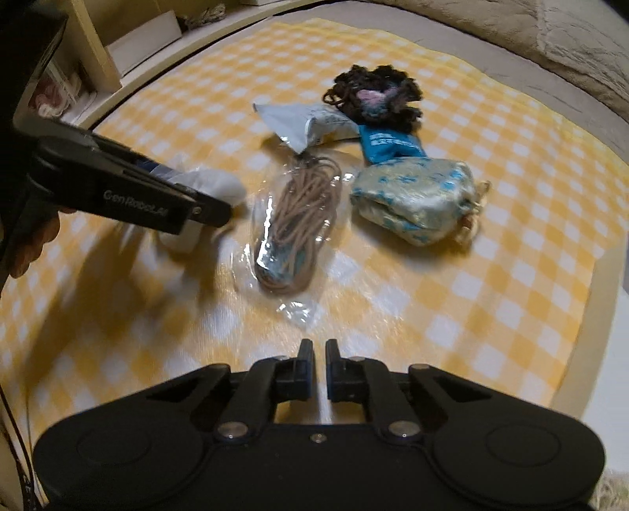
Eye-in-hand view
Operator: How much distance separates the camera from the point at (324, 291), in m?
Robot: 0.188 metres
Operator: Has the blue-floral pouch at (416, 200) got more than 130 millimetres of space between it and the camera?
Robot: yes
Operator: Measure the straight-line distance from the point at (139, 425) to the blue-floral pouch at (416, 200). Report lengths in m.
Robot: 0.172 metres
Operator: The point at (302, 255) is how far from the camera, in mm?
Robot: 199 millimetres
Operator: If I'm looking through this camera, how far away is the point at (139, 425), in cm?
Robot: 5.1 centimetres
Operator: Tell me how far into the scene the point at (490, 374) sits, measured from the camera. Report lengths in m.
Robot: 0.154 metres
